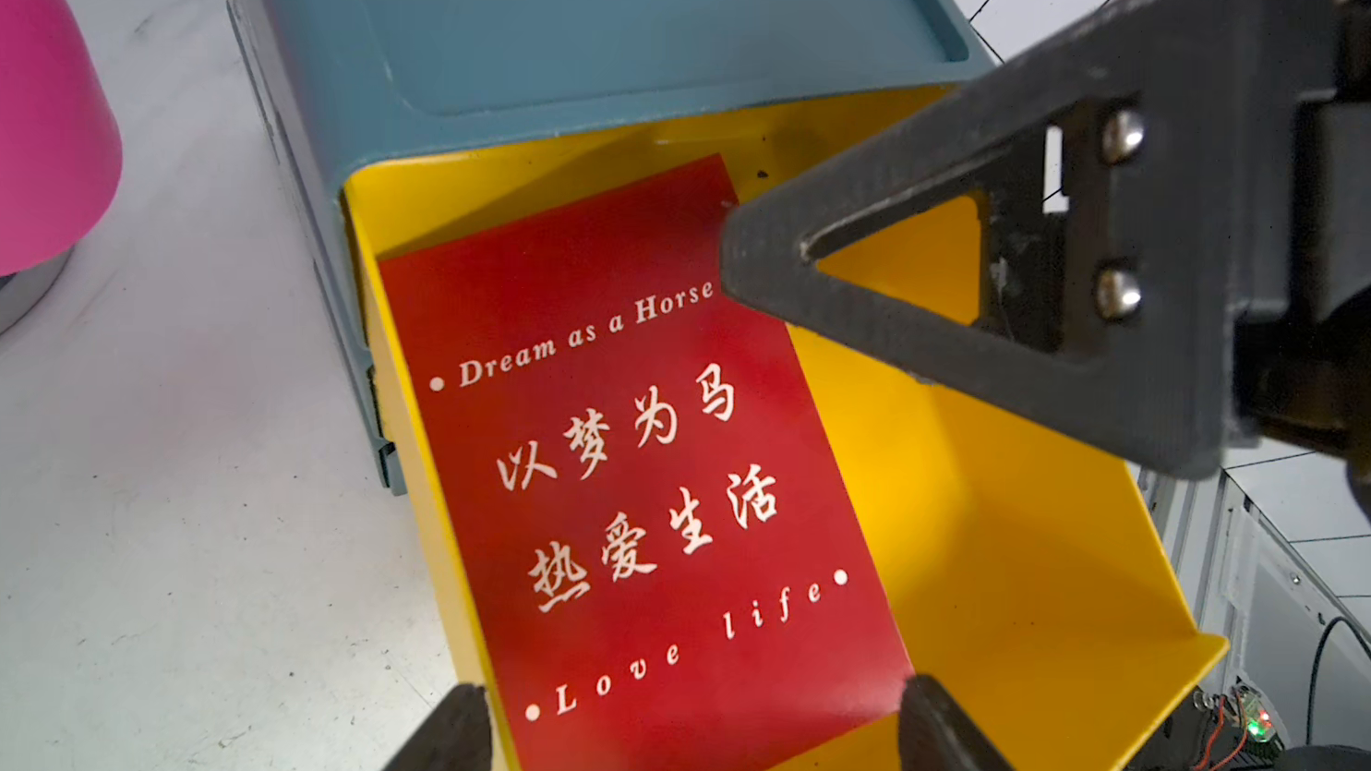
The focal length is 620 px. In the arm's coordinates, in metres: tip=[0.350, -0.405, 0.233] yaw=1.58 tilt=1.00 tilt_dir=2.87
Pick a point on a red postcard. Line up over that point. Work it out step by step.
Red postcard: pixel (648, 485)
Going straight down, the gripper lands at: (582, 695)
Error right in the image ≈ 0.011 m
Error up in the image ≈ 0.043 m
Image right, in the arm's axes = (cos(yaw), sin(yaw)) = (cos(1.58), sin(1.58)) = (-0.009, 1.000)
Image up, in the arm's axes = (-sin(yaw), cos(yaw)) = (-1.000, -0.009)
Move = error right × image right + error up × image up = 0.011 × (-0.009, 1.000) + 0.043 × (-1.000, -0.009) = (-0.043, 0.011) m
Goal = tip + move = (0.350, -0.405) + (-0.043, 0.011) = (0.307, -0.394) m
Distance to move = √((-0.043)² + 0.011²) = 0.044 m
Lined up to begin with (within 0.02 m)? 0.044 ≥ 0.02, so no
